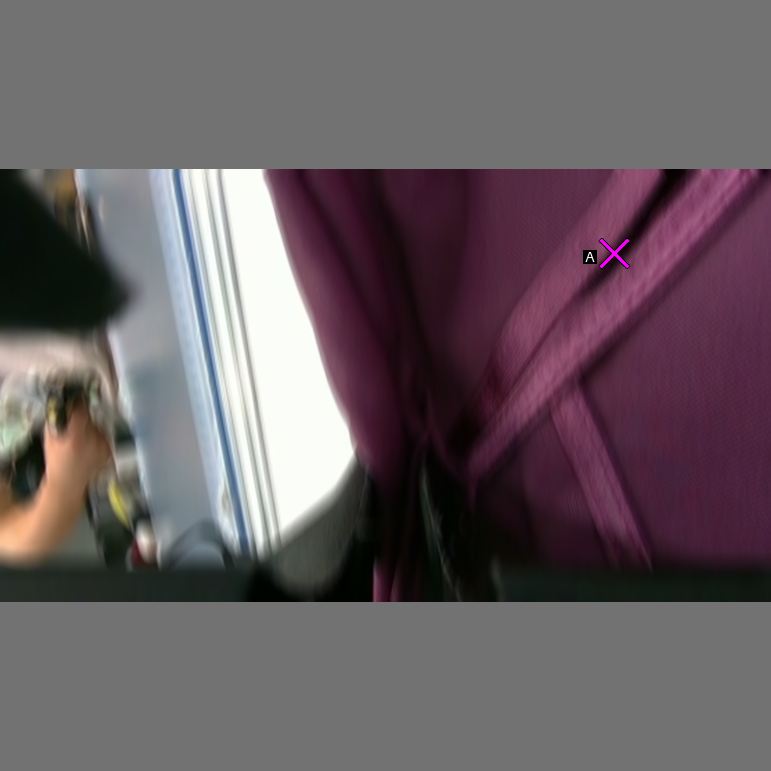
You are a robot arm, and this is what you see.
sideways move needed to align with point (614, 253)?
About 0.038 m right.
